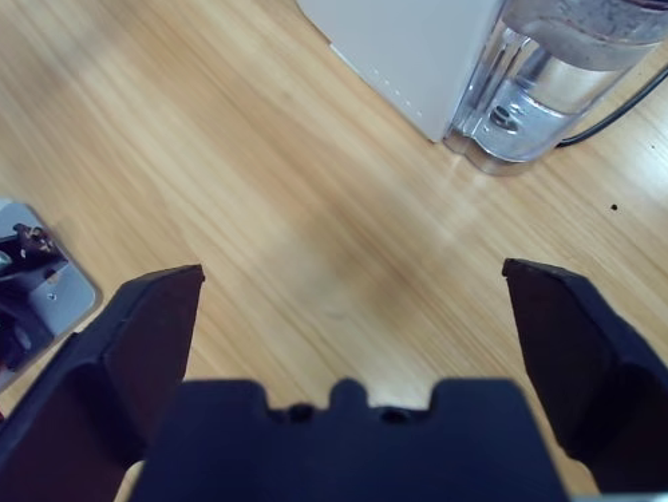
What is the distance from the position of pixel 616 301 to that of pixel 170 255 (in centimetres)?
33.7

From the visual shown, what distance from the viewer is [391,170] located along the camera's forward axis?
319 mm

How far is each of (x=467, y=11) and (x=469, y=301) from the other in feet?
0.595

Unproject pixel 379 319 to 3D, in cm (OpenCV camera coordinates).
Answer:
(3.4, 5.1, 29.0)

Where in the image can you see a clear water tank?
(562, 79)

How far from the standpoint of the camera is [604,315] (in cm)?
7.9

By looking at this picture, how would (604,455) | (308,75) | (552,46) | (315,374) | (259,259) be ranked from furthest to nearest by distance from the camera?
(308,75) → (259,259) → (315,374) → (552,46) → (604,455)

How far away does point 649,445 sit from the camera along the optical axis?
0.064 metres

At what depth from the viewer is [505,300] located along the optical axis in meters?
0.290

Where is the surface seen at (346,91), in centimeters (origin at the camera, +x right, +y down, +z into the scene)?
(1.0, -12.9, 33.8)

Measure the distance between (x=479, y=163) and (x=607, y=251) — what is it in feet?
0.384

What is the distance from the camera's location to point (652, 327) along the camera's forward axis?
281 millimetres

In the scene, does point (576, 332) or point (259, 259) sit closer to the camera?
point (576, 332)

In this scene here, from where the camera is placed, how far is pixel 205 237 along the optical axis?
0.310 metres

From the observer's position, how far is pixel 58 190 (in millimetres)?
324

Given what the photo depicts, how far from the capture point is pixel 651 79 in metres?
0.329

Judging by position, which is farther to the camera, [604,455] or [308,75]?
[308,75]

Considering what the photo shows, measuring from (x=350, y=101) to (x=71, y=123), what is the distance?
227 mm
